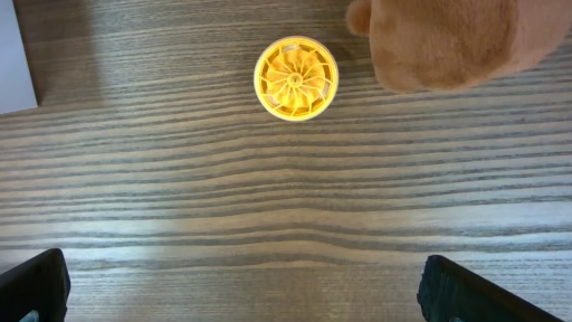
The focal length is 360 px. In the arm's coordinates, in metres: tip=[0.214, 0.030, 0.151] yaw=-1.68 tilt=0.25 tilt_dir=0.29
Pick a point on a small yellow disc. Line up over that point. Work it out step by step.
Small yellow disc: pixel (296, 67)
Where the gripper would land: (274, 139)
Gap right in the image ~ 0.014 m
Gap up in the image ~ 0.049 m
Image right, in the arm's axes = (cos(yaw), sin(yaw)) = (cos(-1.68), sin(-1.68)) = (-0.109, -0.994)
Image up, in the arm's axes = (-sin(yaw), cos(yaw)) = (0.994, -0.109)
Move = gap right * image right + gap up * image up = 0.014 * (-0.109, -0.994) + 0.049 * (0.994, -0.109) = (0.047, -0.019) m
Goal = tip + move = (0.214, 0.030) + (0.047, -0.019) = (0.261, 0.011) m
Length of the move = sqrt(0.047**2 + (-0.019)**2) = 0.051 m
Lined up before the move (within 0.02 m)? 0.051 >= 0.02, so no
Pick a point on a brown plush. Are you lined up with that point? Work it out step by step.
Brown plush: pixel (466, 15)
Where the gripper would land: (274, 139)
Gap right in the image ~ 0.085 m
Gap up in the image ~ 0.073 m
Image right, in the arm's axes = (cos(yaw), sin(yaw)) = (cos(-1.68), sin(-1.68)) = (-0.109, -0.994)
Image up, in the arm's axes = (-sin(yaw), cos(yaw)) = (0.994, -0.109)
Move = gap right * image right + gap up * image up = 0.085 * (-0.109, -0.994) + 0.073 * (0.994, -0.109) = (0.063, -0.092) m
Goal = tip + move = (0.214, 0.030) + (0.063, -0.092) = (0.277, -0.062) m
Length of the move = sqrt(0.063**2 + (-0.092)**2) = 0.112 m
Lined up (within 0.02 m)? 0.112 >= 0.02, so no
